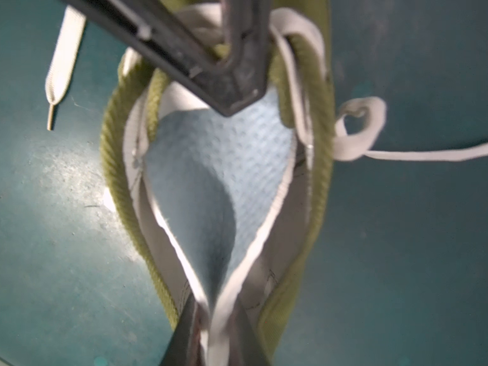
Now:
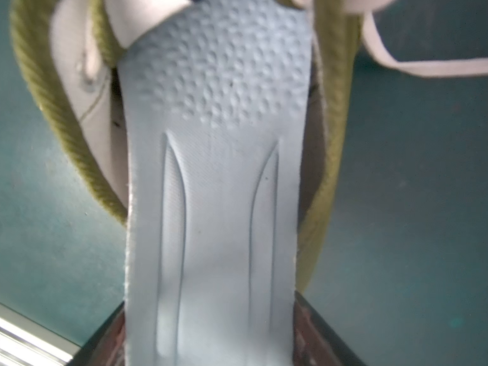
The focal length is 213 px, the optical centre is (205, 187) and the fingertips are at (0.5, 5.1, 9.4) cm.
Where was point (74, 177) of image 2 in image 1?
[69, 197]
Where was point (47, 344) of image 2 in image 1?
out of view
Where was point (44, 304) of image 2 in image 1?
[3, 328]
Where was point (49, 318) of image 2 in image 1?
[5, 345]
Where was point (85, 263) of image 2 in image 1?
[61, 284]
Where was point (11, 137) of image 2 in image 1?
[8, 149]
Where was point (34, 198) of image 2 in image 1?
[20, 213]
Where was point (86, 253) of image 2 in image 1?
[64, 275]
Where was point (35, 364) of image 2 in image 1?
out of view
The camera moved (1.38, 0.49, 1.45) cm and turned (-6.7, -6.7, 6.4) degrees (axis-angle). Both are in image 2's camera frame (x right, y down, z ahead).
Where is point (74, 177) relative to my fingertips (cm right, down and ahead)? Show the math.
In image 1: (69, 197)
Lens distortion: small
Without the rotation = (69, 197) rotated by (6.7, 6.7, -6.4) degrees = (102, 185)
Disparity in x = 102 - 74 = 28 px
Pixels from centre = 102 - 205 = -103 px
Depth = (focal length * move right - pixels from centre * move ahead) / disparity = (213 * 1.38 - (-103) * 1.45) / 28 = (293.94 - (-149.35)) / 28 = 443.29 / 28 = 15.8 cm
Right of the camera = (x - centre x) * depth / focal length = (74 - 205) * 15.8 / 213 = -9.7 cm
Down from the camera = (y - centre y) * depth / focal length = (177 - 187) * 15.8 / 213 = -0.7 cm
Offset = (right, down, depth) - fingertips = (-9.7, -0.7, 15.8) - (0.5, 5.1, 9.4) = (-10.2, -5.8, 6.4) cm
Between the fingers? no
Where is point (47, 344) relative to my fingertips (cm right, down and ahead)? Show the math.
In image 1: out of view, so can't triangulate
Estimated depth: about 21.6 cm
Right of the camera: about -16.1 cm
Down from the camera: about 14.9 cm
Offset = (right, down, depth) - fingertips = (-16.1, 14.9, 21.6) - (0.5, 5.1, 9.4) = (-16.6, 9.8, 12.2) cm
Between the fingers? no
